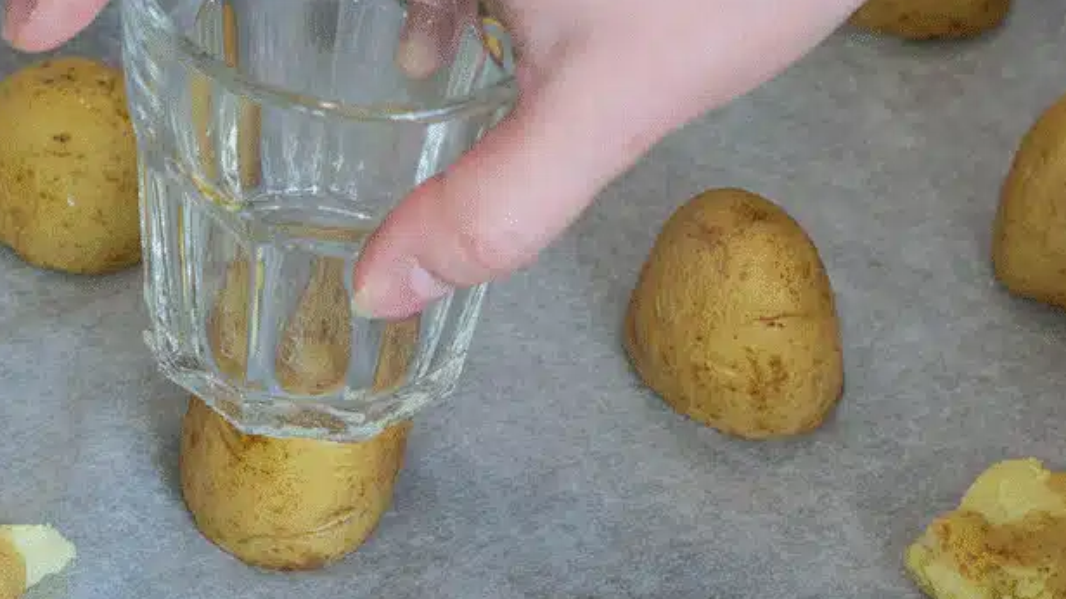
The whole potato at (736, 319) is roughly 44 millimeters across.
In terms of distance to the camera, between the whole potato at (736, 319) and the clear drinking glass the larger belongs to the whole potato.
